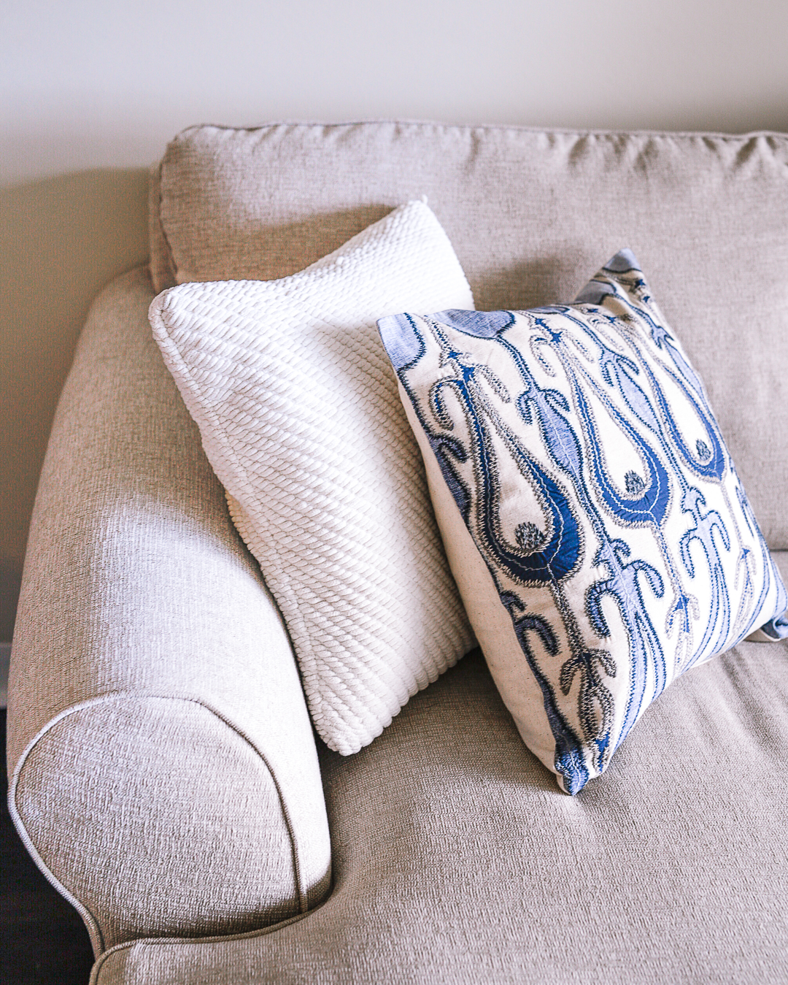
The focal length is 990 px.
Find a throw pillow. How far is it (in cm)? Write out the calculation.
Location: (332, 462)
Edge pixels: (300, 273), (375, 734)
Size in the image = sqrt((375 - 300)^2 + (734 - 273)^2) = 467 px
Physical size: about 45.4 cm
Depth = focal length * physical size / size in the image = 990 * 45.4 / 467 = 96.2 cm
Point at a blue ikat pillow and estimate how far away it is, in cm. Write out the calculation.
Location: (582, 507)
Edge pixels: (523, 313), (641, 711)
Size in the image = sqrt((641 - 523)^2 + (711 - 313)^2) = 415 px
Physical size: about 40.6 cm
Depth = focal length * physical size / size in the image = 990 * 40.6 / 415 = 96.9 cm
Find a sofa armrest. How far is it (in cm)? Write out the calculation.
Location: (155, 673)
Edge pixels: (101, 293), (195, 934)
Size in the image = sqrt((195 - 101)^2 + (934 - 293)^2) = 648 px
Physical size: about 55.0 cm
Depth = focal length * physical size / size in the image = 990 * 55.0 / 648 = 84.0 cm
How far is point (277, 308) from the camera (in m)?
0.95
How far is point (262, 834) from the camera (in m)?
0.83
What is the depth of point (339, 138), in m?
1.24
